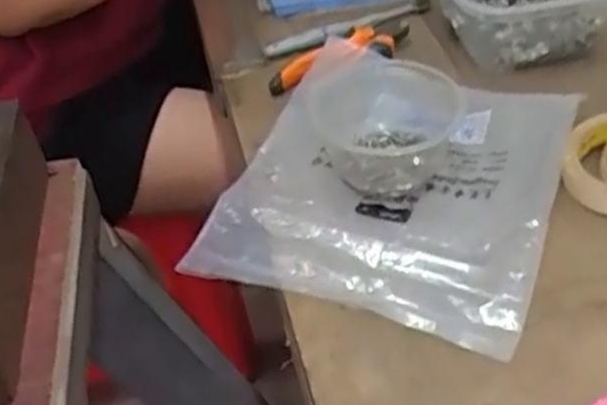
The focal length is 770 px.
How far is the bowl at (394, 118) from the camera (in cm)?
62.2
